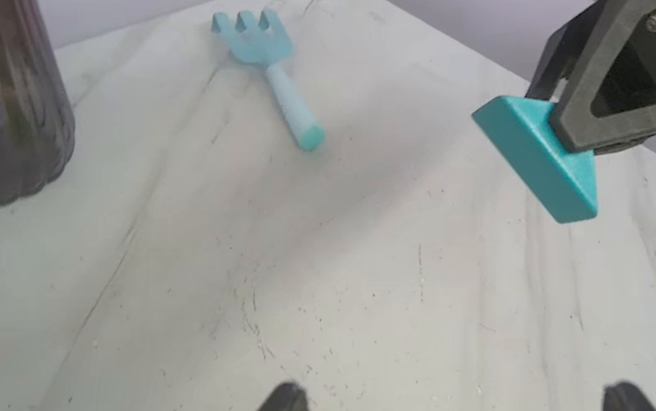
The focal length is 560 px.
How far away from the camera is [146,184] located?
1.637 ft

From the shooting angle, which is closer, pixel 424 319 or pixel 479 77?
pixel 424 319

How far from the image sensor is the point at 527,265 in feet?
1.61

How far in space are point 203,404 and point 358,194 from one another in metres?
0.20

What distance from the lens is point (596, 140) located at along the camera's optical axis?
0.20 m

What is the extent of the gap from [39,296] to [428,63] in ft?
1.48

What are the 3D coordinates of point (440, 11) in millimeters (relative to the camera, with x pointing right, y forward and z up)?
(168, 817, 273)

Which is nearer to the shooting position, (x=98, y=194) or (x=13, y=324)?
(x=13, y=324)

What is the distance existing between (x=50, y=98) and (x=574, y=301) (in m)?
0.43

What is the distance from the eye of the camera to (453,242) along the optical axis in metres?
0.50

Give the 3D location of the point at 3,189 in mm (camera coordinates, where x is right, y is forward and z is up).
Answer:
(-214, 457, 17)

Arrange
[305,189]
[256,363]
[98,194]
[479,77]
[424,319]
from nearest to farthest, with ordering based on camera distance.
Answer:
[256,363]
[424,319]
[98,194]
[305,189]
[479,77]

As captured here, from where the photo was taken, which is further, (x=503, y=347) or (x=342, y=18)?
(x=342, y=18)

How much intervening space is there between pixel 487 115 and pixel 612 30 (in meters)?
0.06

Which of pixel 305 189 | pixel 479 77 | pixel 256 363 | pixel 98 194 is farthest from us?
pixel 479 77

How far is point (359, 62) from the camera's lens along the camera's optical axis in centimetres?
66.6

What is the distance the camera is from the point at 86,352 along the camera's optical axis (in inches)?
15.90

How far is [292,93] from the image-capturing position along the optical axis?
0.57 metres

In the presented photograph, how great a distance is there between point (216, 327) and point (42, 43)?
21.7cm

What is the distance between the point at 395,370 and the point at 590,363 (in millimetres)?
154

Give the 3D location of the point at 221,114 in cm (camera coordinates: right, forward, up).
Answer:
(-9.5, 56.8, 8.3)

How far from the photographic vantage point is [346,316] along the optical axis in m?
0.44

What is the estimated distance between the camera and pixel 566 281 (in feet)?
1.58
